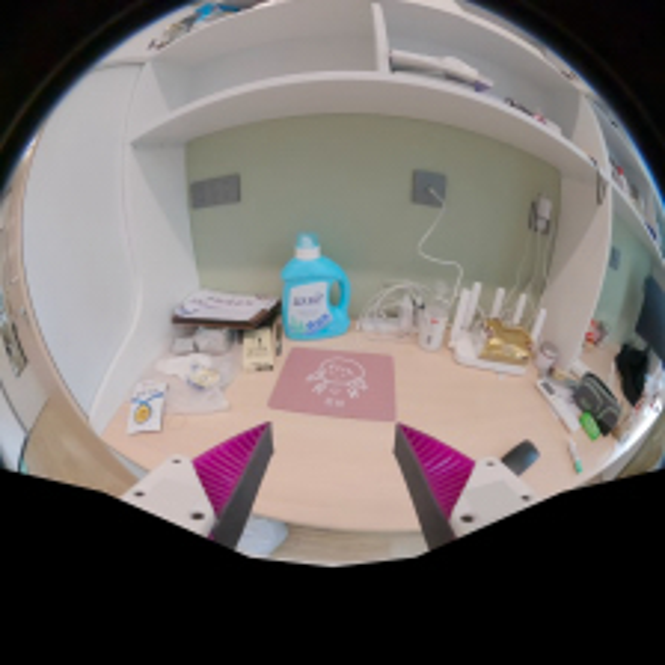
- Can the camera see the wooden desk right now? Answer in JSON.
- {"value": true}
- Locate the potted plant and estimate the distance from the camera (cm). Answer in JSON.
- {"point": null, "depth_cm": null}
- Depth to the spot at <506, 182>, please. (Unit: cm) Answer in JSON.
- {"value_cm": 50.5}
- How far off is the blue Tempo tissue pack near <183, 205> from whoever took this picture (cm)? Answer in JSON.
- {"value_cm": null}
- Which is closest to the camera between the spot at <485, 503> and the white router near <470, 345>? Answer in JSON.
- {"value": "spot at <485, 503>"}
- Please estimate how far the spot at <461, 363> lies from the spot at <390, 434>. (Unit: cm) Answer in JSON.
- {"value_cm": 29.5}
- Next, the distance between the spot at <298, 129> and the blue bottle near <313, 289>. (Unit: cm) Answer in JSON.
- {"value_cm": 44.1}
